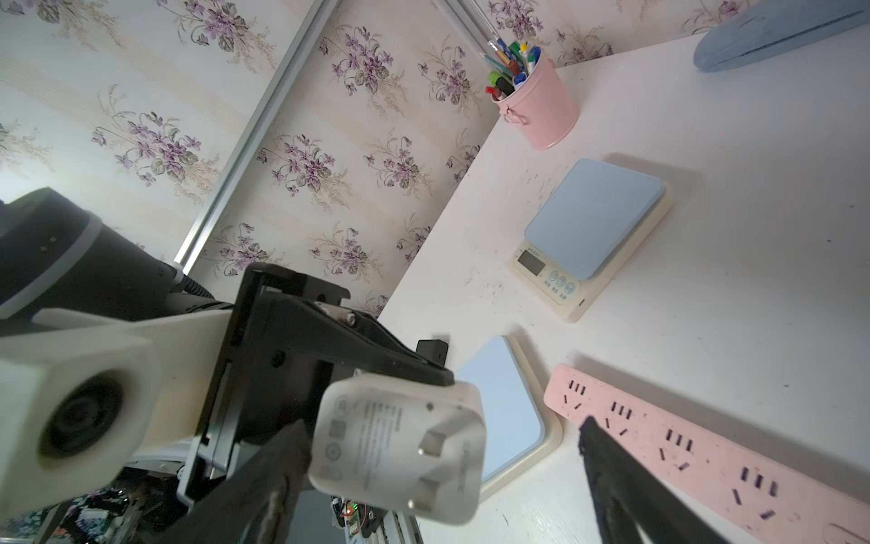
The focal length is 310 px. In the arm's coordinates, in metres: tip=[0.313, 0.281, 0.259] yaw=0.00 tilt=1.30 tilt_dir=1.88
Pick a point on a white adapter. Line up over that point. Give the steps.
White adapter: pixel (400, 448)
Spot straight below the gripper: (447, 446)
Offset right in the image ~ -0.012 m
Offset up in the image ~ 0.000 m
Image right, in the arm's axes = (cos(yaw), sin(yaw)) = (cos(0.00), sin(0.00)) = (1.000, 0.000)
Image up, in the arm's axes = (-sin(yaw), cos(yaw)) = (0.000, 1.000)
Move = offset right * image right + offset up * image up = -0.012 * (1.000, 0.000) + 0.000 * (0.000, 1.000) = (-0.012, 0.000) m
New position = tip + move = (0.313, 0.281) + (-0.012, 0.000) = (0.301, 0.281) m
Length of the move = sqrt((-0.012)**2 + 0.000**2) = 0.012 m
Lined up to begin with (within 0.02 m)? 0.012 < 0.02, so yes
